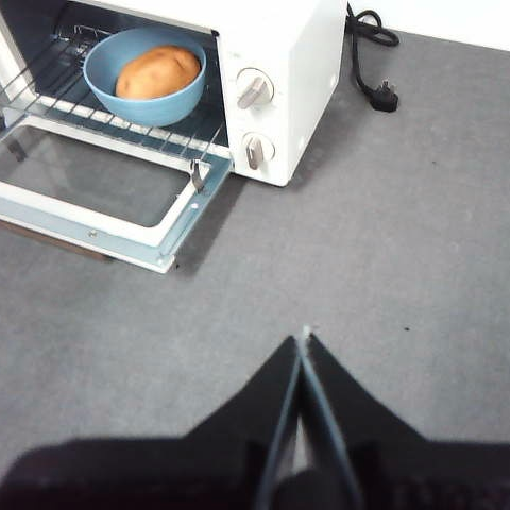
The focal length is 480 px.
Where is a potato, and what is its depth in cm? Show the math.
Location: (157, 71)
Endpoints: (116, 86), (197, 59)
Size in pixels = √((197 - 116)² + (86 - 59)²) = 85 px
Physical size ≈ 8.5 cm
Distance from the camera = focal length × physical size / size in pixels = 480 × 8.5 / 85 = 48.0 cm
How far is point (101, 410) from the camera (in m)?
0.423
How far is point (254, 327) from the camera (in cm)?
47.5
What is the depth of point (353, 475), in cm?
7.1
